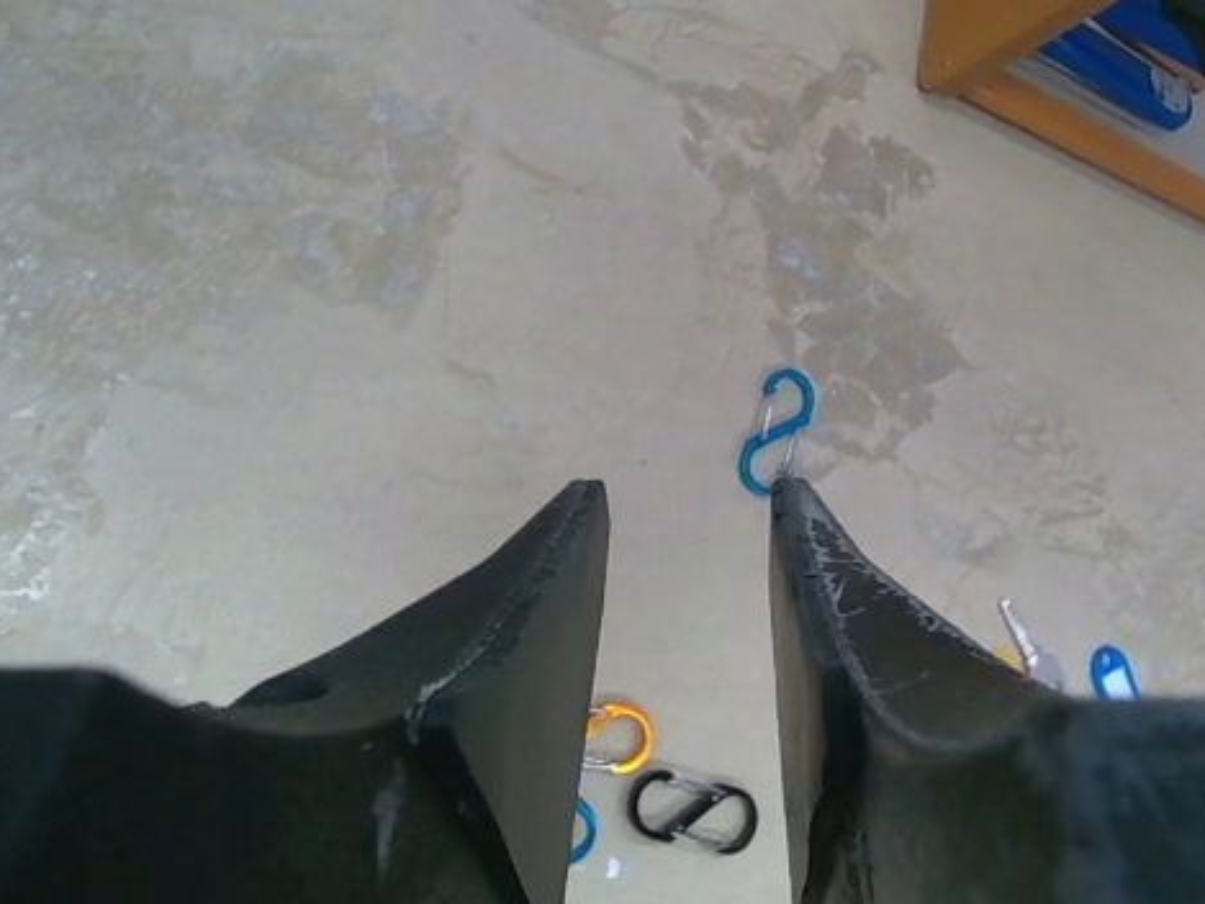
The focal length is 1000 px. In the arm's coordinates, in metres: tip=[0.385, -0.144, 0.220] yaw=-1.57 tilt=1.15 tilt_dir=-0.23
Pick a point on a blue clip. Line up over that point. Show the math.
Blue clip: pixel (800, 419)
Going straight down, the gripper lands at: (417, 556)
Offset right in the image ≈ 0.142 m
Offset up in the image ≈ 0.056 m
Image right, in the arm's axes = (cos(yaw), sin(yaw)) = (cos(-1.57), sin(-1.57)) = (0.001, -1.000)
Image up, in the arm's axes = (-sin(yaw), cos(yaw)) = (1.000, 0.001)
Move = offset right × image right + offset up × image up = 0.142 × (0.001, -1.000) + 0.056 × (1.000, 0.001) = (0.056, -0.142) m
New position = tip + move = (0.385, -0.144) + (0.056, -0.142) = (0.441, -0.286) m
Length of the move = √(0.056² + (-0.142)²) = 0.153 m
Already lined up (within 0.02 m)? 0.153 ≥ 0.02, so no
